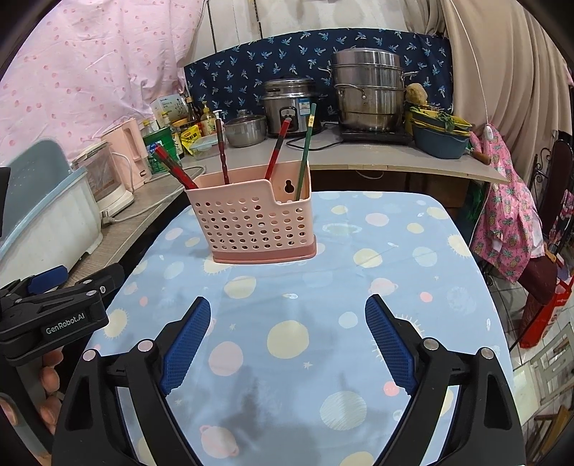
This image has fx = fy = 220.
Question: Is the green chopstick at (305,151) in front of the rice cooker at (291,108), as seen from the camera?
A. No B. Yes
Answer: B.

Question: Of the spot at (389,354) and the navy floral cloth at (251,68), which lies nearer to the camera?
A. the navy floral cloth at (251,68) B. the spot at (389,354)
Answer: B.

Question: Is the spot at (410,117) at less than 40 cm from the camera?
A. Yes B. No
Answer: B.

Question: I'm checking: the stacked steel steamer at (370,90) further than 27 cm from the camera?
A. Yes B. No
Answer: A.

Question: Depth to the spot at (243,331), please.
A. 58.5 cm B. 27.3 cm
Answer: B.

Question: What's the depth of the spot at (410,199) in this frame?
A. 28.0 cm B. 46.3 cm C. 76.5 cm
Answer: B.

